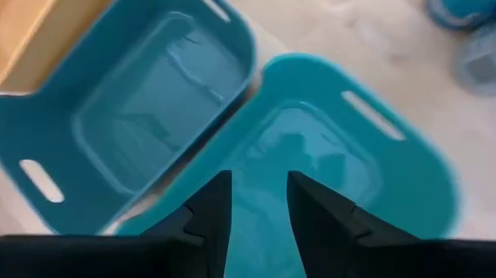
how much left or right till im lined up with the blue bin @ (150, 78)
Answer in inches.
Left: 3.7in

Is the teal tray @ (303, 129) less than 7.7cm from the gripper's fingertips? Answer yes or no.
No

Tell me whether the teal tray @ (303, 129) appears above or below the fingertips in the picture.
Above

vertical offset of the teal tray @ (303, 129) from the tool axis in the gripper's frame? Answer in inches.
Down: 1.0in

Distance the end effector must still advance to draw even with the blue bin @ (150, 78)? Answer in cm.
About 17.4cm

